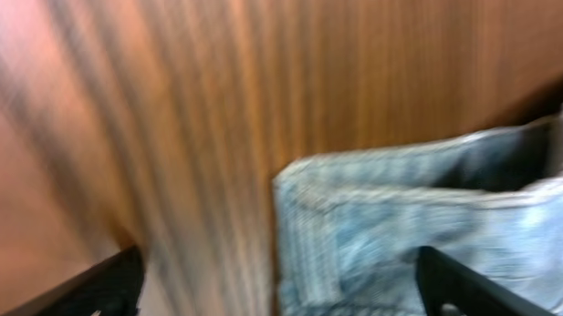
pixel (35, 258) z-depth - 3 inches
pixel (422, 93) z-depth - 4 inches
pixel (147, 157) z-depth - 3 inches
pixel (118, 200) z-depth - 4 inches
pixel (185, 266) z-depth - 4 inches
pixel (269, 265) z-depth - 5 inches
